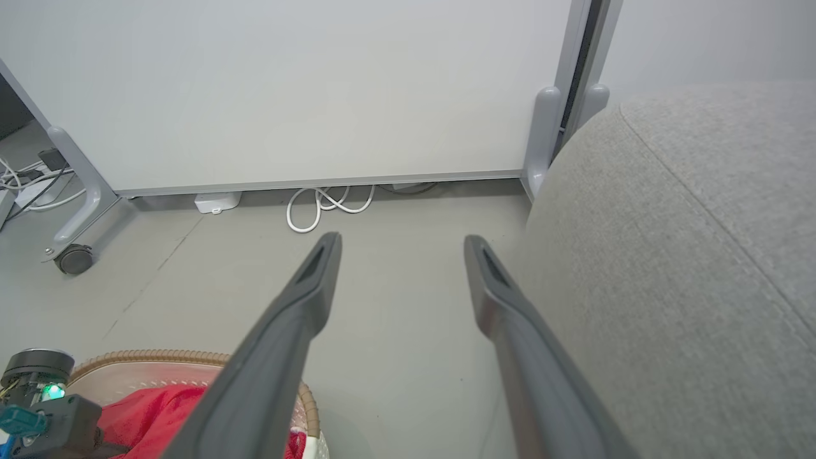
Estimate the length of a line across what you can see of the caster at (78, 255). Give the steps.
True size ≈ 6.8 cm
Opposite edges: (62, 271), (89, 246)
Apparent size = √((89 − 62)² + (271 − 246)²) = 37 px
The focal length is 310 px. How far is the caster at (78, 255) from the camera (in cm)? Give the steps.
Distance from the camera = focal length × true size / apparent size = 310 × 6.8 / 37 = 57.0 cm
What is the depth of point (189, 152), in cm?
62.5
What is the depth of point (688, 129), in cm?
19.3
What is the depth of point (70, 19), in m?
0.46
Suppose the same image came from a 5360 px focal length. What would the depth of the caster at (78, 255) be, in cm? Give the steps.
Distance from the camera = focal length × true size / apparent size = 5360 × 6.8 / 37 = 985.1 cm
